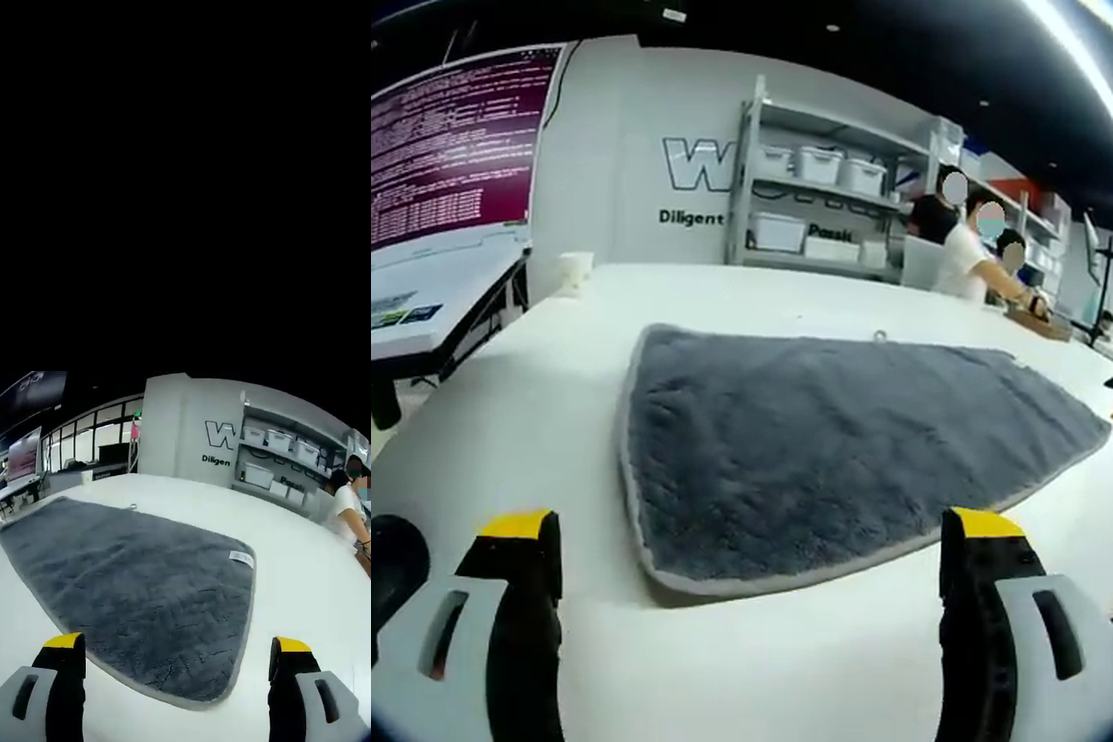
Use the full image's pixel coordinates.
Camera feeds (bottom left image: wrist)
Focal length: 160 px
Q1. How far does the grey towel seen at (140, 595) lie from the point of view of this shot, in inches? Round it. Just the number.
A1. 8

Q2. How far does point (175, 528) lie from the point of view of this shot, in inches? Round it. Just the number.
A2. 14

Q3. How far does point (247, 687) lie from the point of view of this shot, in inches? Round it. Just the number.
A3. 5

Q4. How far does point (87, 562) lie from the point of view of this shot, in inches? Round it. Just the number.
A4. 9

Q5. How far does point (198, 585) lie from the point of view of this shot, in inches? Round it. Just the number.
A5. 9

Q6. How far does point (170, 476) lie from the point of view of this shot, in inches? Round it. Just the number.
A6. 99

